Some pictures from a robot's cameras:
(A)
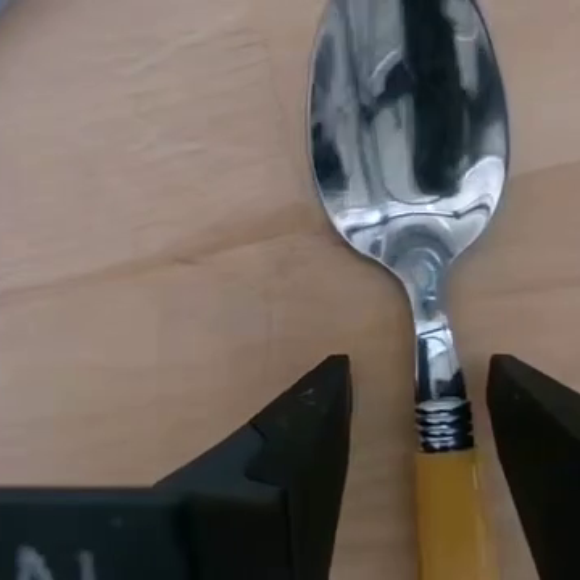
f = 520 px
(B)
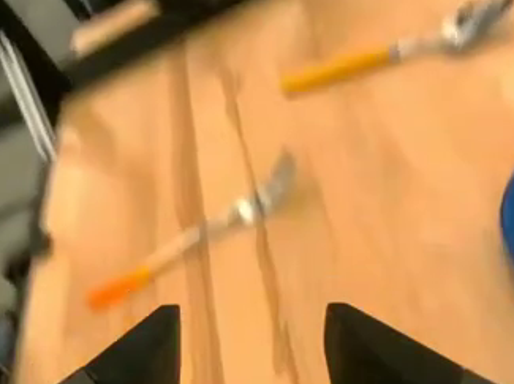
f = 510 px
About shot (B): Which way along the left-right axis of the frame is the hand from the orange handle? Right.
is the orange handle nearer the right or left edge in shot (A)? Right.
